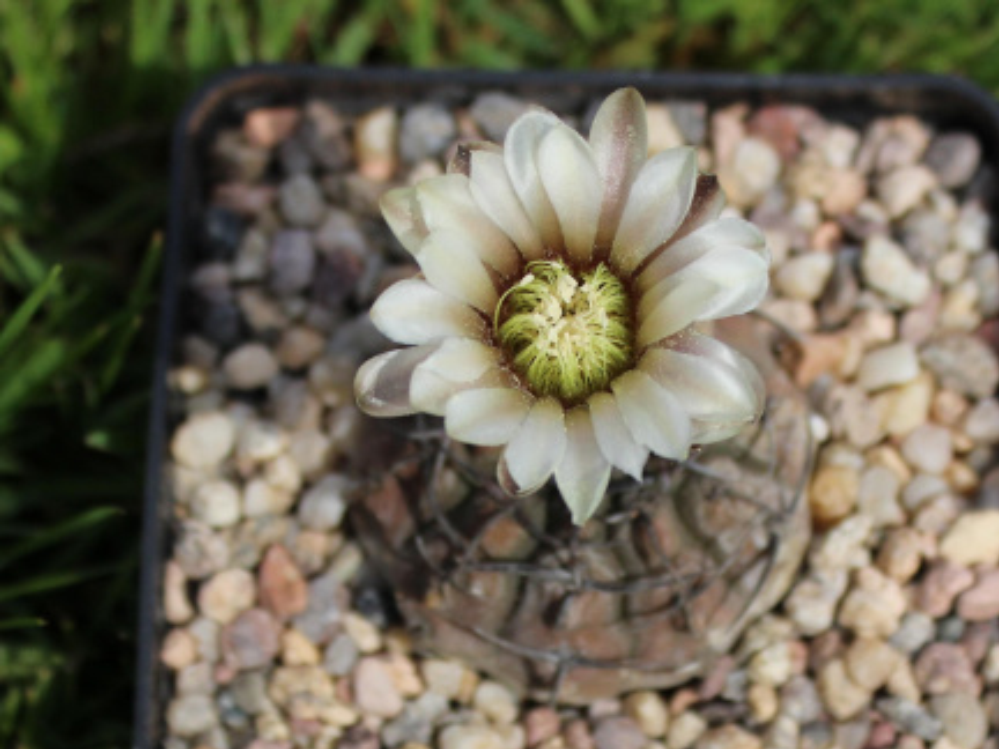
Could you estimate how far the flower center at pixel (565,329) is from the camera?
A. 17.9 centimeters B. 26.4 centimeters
A
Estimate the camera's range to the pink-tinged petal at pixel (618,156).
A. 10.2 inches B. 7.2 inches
B
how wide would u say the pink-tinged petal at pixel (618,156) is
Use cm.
0.4 centimeters.
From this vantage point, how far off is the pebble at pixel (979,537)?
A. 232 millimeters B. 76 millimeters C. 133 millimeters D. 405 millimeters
A
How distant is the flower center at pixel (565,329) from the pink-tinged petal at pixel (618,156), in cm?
1.5 centimeters.
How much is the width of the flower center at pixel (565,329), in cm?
1.1 centimeters.
